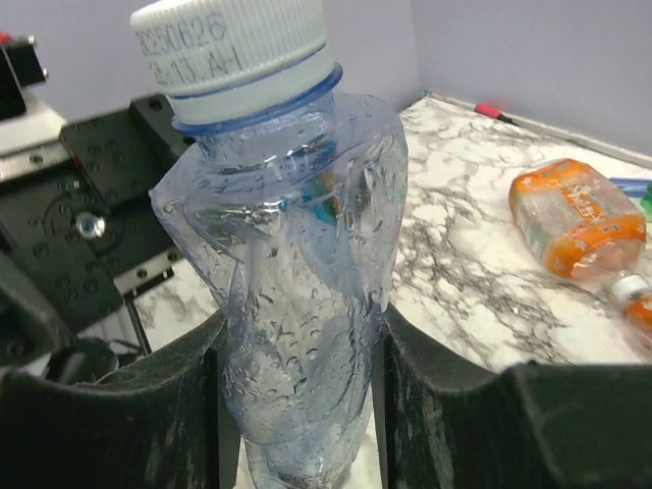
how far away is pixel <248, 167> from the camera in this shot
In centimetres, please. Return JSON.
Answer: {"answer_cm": 8.6}
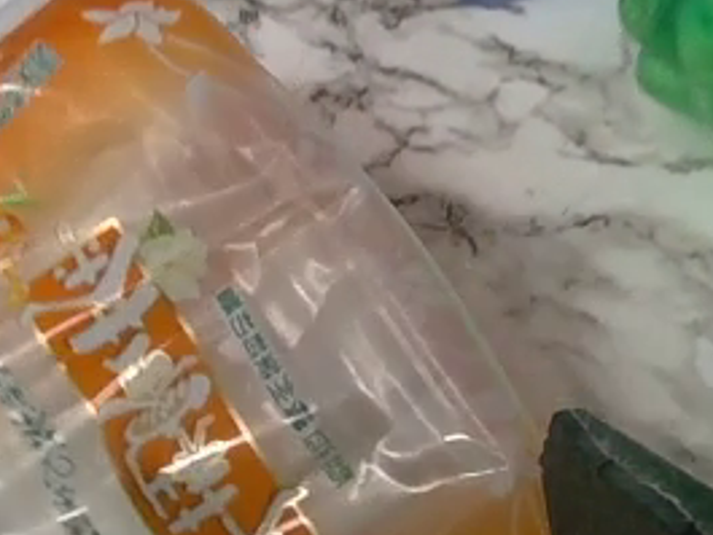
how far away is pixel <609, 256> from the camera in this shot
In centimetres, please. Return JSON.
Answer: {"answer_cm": 21.1}
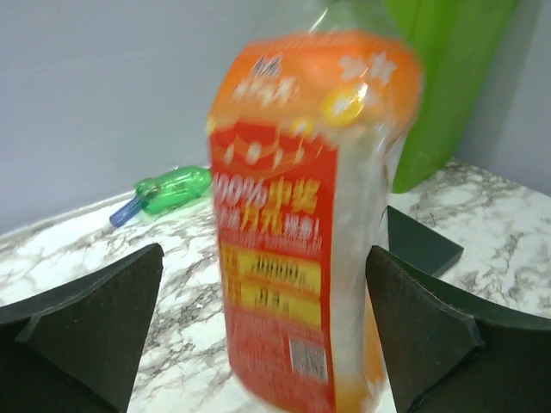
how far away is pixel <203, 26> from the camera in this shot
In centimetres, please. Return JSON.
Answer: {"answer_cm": 60.4}
